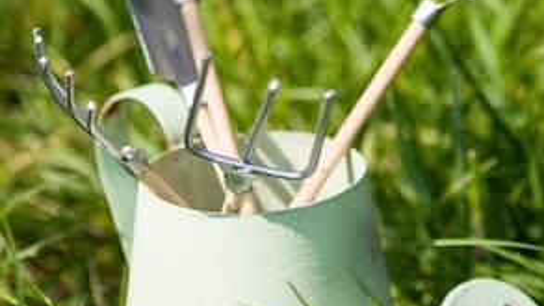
farther item, the wooden tool handle near x=214, y=102 vs the spot at x=494, y=147	spot at x=494, y=147
farther item, the spot at x=90, y=225 vs the spot at x=279, y=280	spot at x=90, y=225
the watering can handle near x=119, y=134 camera distance (cm)	84.1
